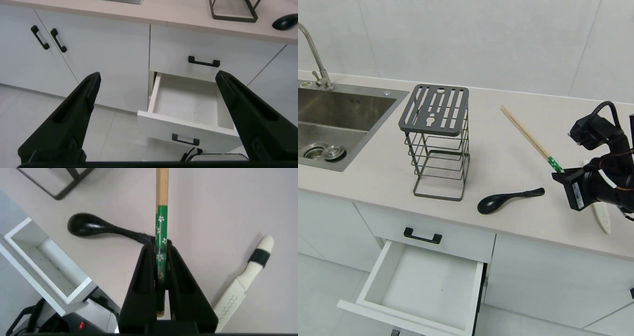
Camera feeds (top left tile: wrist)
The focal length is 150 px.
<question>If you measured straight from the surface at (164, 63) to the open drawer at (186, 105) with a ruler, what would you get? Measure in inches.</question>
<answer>About 10.7 inches.</answer>
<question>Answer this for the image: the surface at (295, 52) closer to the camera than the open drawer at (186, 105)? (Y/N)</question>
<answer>Y</answer>
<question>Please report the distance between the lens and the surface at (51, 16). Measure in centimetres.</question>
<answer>51.5 centimetres.</answer>
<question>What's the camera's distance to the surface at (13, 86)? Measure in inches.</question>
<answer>The camera is 46.7 inches from the surface at (13, 86).</answer>
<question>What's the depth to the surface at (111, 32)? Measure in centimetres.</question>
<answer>Close to 50.9 centimetres.</answer>
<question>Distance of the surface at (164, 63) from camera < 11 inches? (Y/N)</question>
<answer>N</answer>
